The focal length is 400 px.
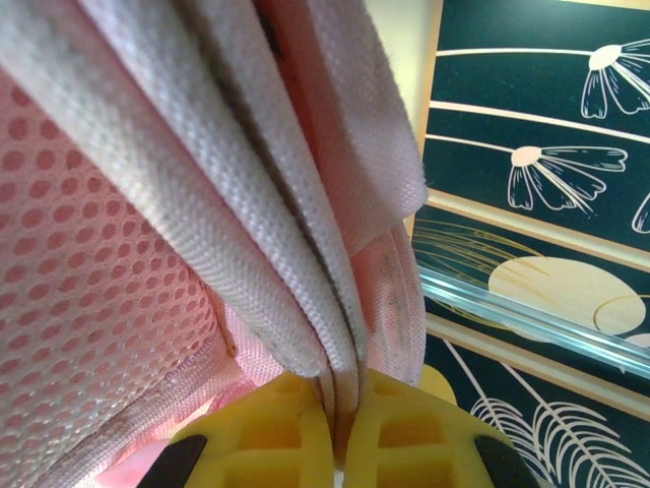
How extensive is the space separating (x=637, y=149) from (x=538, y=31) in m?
0.183

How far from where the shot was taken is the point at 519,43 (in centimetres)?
41.5

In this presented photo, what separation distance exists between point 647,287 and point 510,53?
1.433 ft

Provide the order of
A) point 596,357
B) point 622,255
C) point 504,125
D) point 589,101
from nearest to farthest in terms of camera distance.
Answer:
point 589,101, point 504,125, point 622,255, point 596,357

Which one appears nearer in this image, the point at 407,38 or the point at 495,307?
the point at 407,38

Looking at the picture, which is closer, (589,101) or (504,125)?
(589,101)

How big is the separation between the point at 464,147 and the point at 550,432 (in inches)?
21.24

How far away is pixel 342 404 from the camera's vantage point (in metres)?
0.080

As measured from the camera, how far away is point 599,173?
1.620ft

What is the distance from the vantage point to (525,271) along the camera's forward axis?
2.346 ft

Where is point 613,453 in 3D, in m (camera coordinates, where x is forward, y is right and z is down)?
(0.687, 0.502, 0.358)

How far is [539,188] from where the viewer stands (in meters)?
0.555

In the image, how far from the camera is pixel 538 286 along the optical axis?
2.387 feet

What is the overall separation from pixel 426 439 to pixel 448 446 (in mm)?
10

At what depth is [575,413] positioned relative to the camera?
725 millimetres

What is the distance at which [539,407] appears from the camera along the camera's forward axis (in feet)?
2.421

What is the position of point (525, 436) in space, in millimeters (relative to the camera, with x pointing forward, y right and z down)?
(716, 364, 342)

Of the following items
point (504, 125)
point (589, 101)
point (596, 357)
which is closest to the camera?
point (589, 101)

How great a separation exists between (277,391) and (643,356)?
0.894 meters

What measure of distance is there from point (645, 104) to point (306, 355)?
50.1cm

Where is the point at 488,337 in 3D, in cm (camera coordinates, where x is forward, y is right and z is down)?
(81.4, 33.6, 18.4)

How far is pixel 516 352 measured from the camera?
0.793 meters

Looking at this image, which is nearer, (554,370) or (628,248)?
(628,248)
